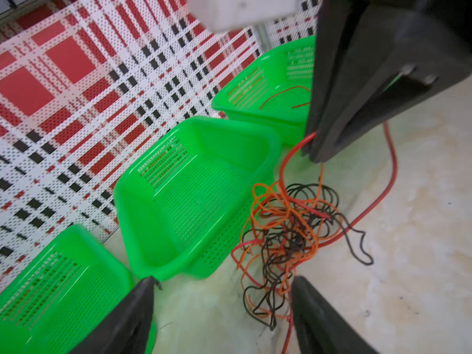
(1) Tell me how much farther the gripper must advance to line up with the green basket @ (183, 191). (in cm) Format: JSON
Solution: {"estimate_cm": 35.6}
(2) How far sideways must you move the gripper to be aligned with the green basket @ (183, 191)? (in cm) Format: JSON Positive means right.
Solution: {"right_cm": -9.1}
